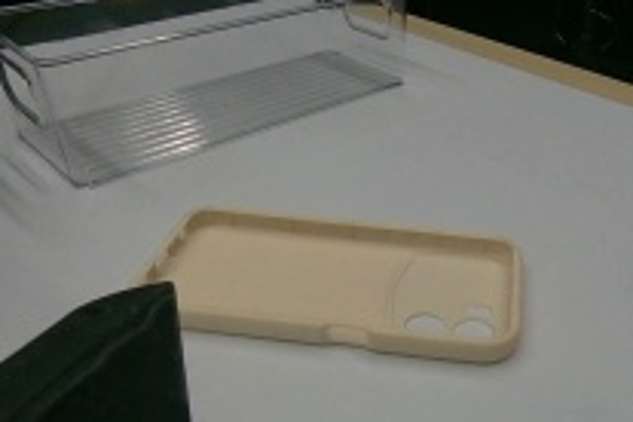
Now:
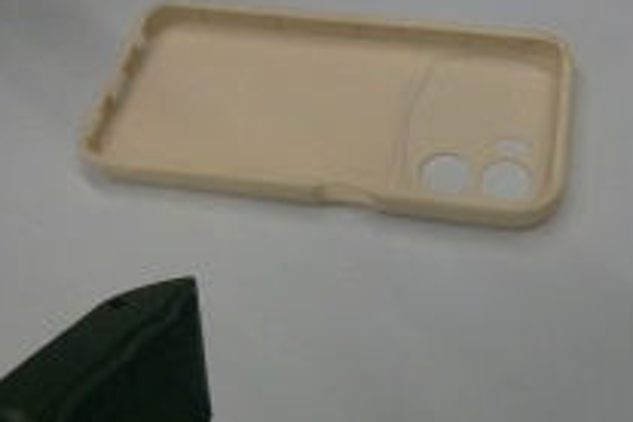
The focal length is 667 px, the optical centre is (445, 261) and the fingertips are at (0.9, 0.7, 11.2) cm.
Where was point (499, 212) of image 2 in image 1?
[471, 346]
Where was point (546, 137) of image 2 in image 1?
[504, 302]
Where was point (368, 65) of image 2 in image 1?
[363, 255]
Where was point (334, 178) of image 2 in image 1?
[339, 321]
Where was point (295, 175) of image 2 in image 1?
[307, 318]
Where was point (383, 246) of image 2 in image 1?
[376, 375]
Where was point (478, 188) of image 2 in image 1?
[453, 334]
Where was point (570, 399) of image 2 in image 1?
out of view
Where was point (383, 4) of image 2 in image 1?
[375, 218]
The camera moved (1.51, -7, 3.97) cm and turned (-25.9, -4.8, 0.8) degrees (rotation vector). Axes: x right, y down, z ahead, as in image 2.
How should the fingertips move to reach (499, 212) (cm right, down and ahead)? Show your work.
Same point in image 1: (471, 346)
Lens distortion: small
With the camera's turn undone = (471, 346) rotated by (25.9, 4.8, -0.8) degrees = (530, 35)
Shift in y = 35 - 212 = -177 px
Pixels from centre = 35 - 261 = -226 px
Depth = (focal length · move down - pixels from centre · move ahead) / shift = (667 · (-7) - (-226) · 3.97) / (-177) = (-4669 - (-897.22)) / (-177) = -3771.78 / (-177) = 21.3 cm
Right of the camera = (x - centre x) · depth / focal length = (499 - 445) · 21.3 / 667 = 1.7 cm
Down from the camera = (y - centre y) · depth / focal length = (212 - 261) · 21.3 / 667 = -1.6 cm
Offset = (right, down, depth) - fingertips = (1.7, -1.6, 21.3) - (0.9, 0.7, 11.2) = (0.8, -2.3, 10.1) cm
Is that point where the fingertips would close? no
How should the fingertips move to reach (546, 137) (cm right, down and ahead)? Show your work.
Same point in image 1: (504, 302)
Lens distortion: small
With the camera's turn undone = (504, 302) rotated by (25.9, 4.8, -0.8) degrees = (567, -17)
Shift in y = -17 - 137 = -154 px
Pixels from centre = -17 - 261 = -278 px
Depth = (focal length · move down - pixels from centre · move ahead) / shift = (667 · (-7) - (-278) · 3.97) / (-154) = (-4669 - (-1103.66)) / (-154) = -3565.34 / (-154) = 23.2 cm
Right of the camera = (x - centre x) · depth / focal length = (546 - 445) · 23.2 / 667 = 3.5 cm
Down from the camera = (y - centre y) · depth / focal length = (137 - 261) · 23.2 / 667 = -4.3 cm
Offset = (right, down, depth) - fingertips = (3.5, -4.3, 23.2) - (0.9, 0.7, 11.2) = (2.6, -5.0, 12.0) cm
Is that point where the fingertips would close? no
